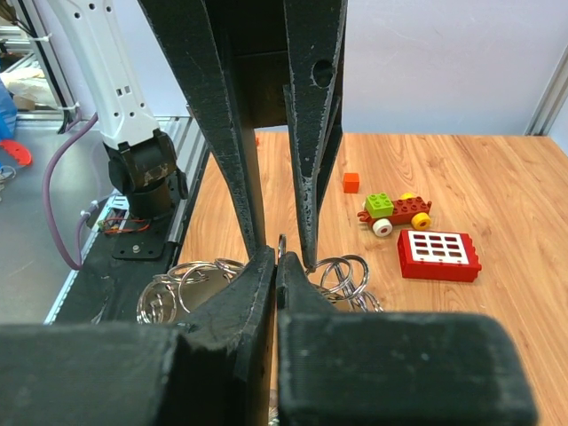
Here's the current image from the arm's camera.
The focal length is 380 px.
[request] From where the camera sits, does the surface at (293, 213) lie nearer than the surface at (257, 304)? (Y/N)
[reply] N
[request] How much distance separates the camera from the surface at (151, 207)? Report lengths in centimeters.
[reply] 57.2 cm
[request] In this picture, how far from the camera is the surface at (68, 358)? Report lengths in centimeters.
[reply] 3.3 cm
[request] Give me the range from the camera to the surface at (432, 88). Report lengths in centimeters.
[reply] 78.5 cm
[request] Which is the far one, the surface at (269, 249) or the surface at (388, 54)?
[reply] the surface at (388, 54)
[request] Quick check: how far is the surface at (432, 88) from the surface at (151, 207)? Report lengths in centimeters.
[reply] 60.7 cm
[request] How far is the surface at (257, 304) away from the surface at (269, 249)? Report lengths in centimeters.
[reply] 5.7 cm
